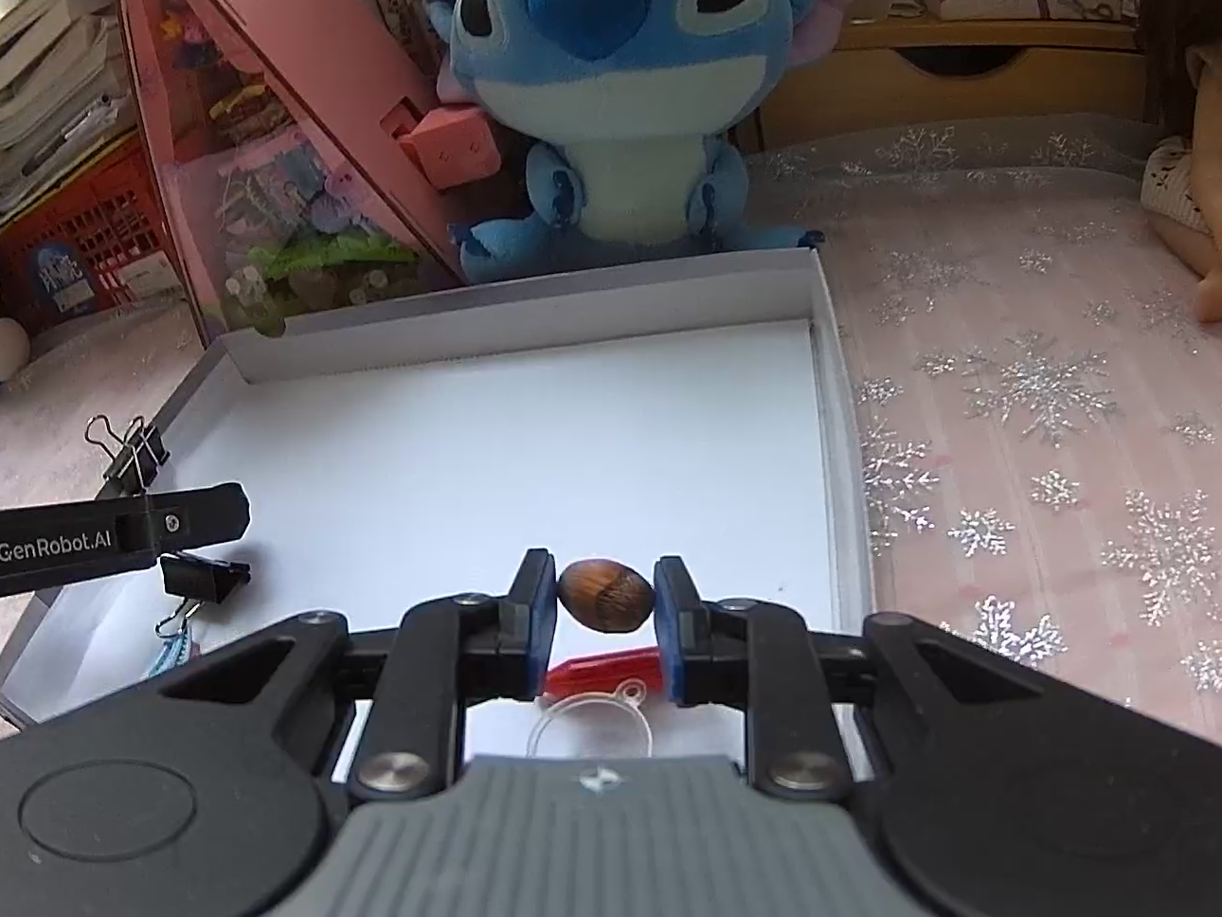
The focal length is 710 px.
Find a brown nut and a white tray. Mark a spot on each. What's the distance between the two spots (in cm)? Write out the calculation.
Brown nut: pixel (608, 597), depth ≈ 13.3 cm
White tray: pixel (639, 413), depth ≈ 26.1 cm
Difference in the image plane ≈ 3.5 cm
Depth difference = 26.1 − 13.3 = 12.8 cm
Distance = √(difference in the image plane² + depth difference²) = √(3.5² + 12.8²) = 13.3 cm
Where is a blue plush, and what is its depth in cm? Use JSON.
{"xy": [619, 19], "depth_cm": 23.4}
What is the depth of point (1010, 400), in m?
0.220
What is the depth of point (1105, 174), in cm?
29.7
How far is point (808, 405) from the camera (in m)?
0.242
